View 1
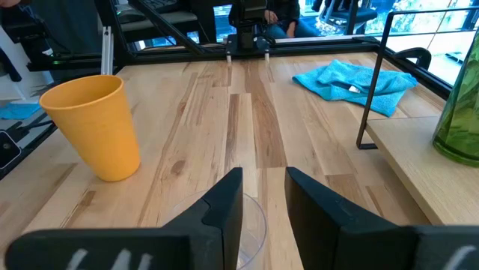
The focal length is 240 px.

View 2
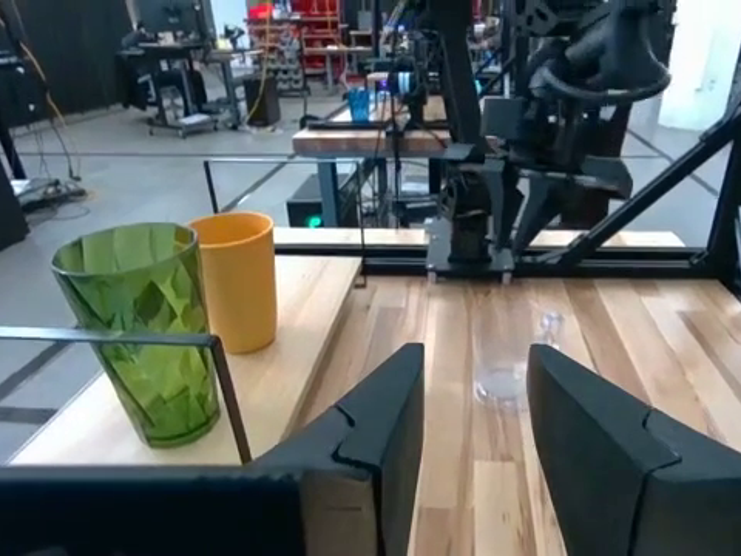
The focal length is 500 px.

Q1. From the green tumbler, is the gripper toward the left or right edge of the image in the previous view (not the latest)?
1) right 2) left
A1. 2

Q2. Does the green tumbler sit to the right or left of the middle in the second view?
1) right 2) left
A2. 2

